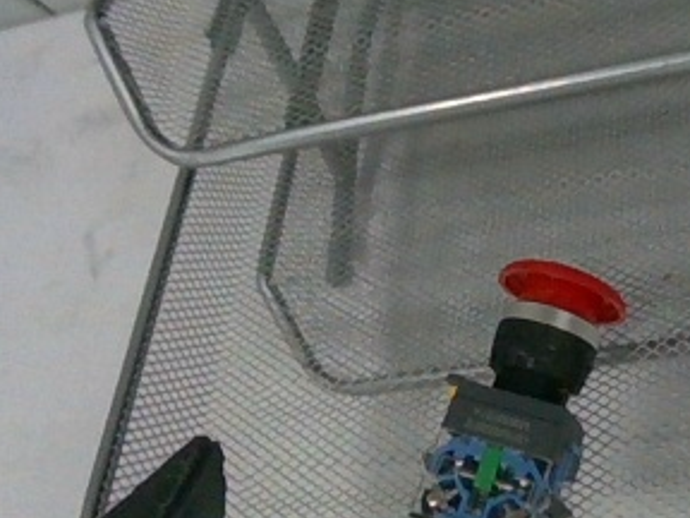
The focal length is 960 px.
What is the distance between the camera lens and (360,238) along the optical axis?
0.450m

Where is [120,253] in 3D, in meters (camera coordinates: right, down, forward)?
(-0.114, -0.004, 0.518)

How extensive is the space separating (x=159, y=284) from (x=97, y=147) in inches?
10.96

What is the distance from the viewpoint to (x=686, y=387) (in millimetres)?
340

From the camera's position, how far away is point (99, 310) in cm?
50.3

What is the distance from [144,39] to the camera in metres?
0.321

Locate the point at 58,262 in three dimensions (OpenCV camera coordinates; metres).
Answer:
(-0.149, 0.001, 0.536)

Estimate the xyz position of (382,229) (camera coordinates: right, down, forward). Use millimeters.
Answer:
(18, -14, 448)

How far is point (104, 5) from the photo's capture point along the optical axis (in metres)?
0.309

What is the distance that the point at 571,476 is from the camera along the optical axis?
248 mm

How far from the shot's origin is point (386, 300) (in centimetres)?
42.6

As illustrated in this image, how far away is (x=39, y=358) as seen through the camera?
1.657 feet

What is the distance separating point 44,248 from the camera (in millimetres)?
547
